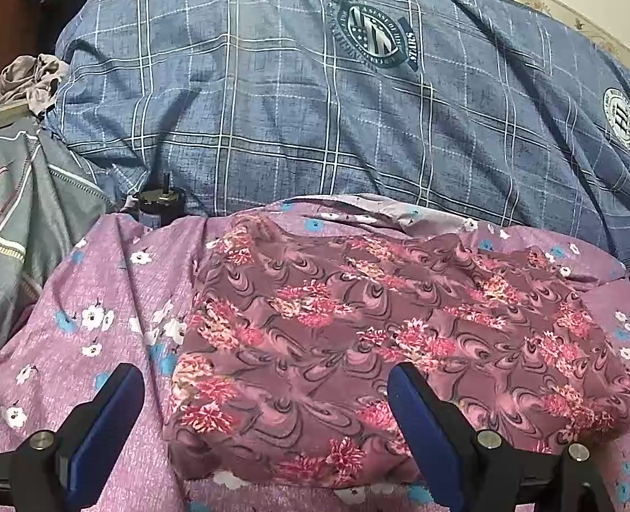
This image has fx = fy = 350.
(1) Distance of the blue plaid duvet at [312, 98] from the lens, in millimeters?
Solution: 436
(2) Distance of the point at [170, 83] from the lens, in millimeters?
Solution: 429
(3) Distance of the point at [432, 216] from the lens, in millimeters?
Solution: 438
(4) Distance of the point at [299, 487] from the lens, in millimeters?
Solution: 160
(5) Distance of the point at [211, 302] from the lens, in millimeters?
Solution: 242
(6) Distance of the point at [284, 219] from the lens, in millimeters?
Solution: 444
